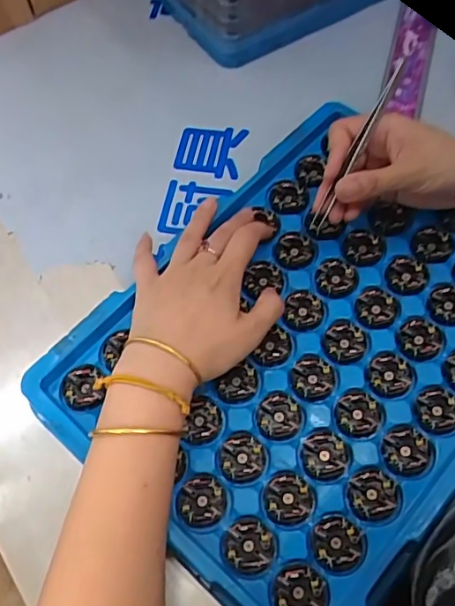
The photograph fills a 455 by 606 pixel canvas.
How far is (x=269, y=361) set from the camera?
0.40 metres

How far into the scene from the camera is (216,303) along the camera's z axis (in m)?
0.38

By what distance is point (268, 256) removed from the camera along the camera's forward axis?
1.495ft

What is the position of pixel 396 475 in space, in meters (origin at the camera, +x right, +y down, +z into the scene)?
(0.111, 0.113, 0.360)

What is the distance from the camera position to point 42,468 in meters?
0.39

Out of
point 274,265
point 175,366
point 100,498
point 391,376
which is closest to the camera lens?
point 100,498

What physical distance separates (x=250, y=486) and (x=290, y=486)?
0.03m

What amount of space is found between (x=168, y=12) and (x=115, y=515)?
1.731 feet

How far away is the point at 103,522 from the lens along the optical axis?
0.30 m

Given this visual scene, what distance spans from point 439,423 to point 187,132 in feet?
1.11

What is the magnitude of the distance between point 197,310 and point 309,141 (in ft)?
0.70

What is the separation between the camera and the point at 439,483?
35.3 centimetres

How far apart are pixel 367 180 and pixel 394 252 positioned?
77mm

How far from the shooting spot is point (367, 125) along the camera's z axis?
0.40 m

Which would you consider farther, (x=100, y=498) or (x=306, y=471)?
(x=306, y=471)

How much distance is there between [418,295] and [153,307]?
20.1 cm

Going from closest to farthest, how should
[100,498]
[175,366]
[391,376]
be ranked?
[100,498] → [175,366] → [391,376]

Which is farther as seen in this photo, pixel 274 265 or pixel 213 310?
pixel 274 265

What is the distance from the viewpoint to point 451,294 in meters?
0.42

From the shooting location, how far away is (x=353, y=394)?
15.31 inches

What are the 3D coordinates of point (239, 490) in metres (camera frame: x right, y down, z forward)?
(0.008, 0.124, 0.365)

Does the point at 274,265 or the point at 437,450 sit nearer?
the point at 437,450

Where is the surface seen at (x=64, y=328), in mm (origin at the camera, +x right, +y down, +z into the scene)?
(-131, 21, 448)
